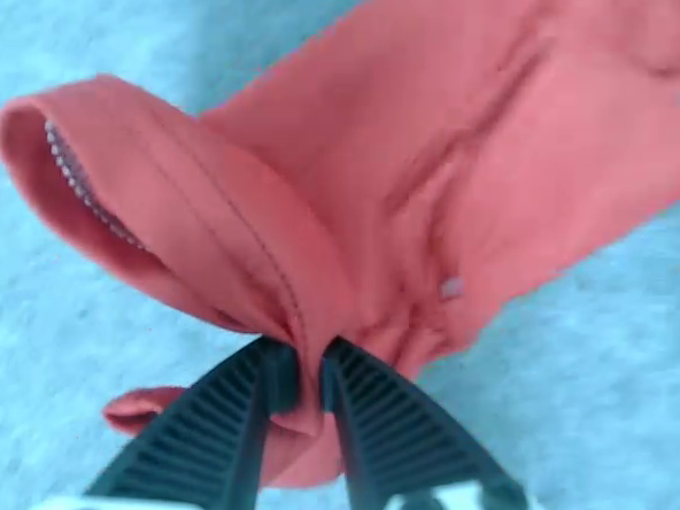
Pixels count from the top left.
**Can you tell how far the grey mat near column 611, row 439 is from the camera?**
Around 23.1 centimeters.

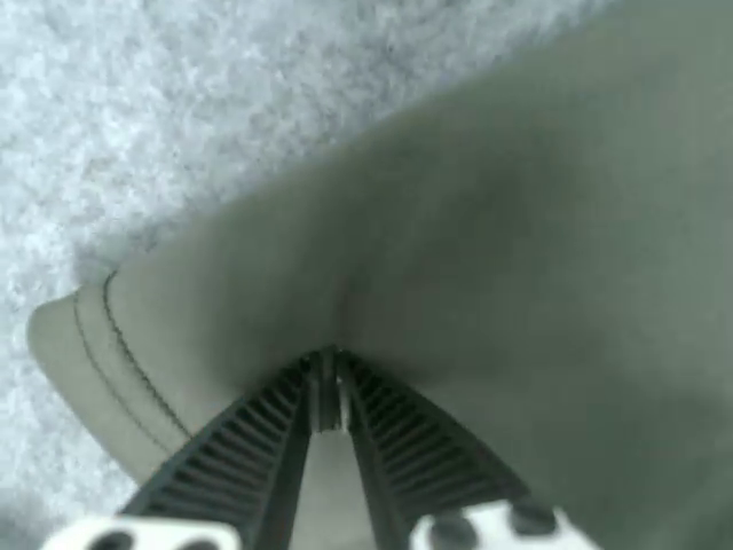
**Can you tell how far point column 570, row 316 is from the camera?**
Around 11.3 centimeters.

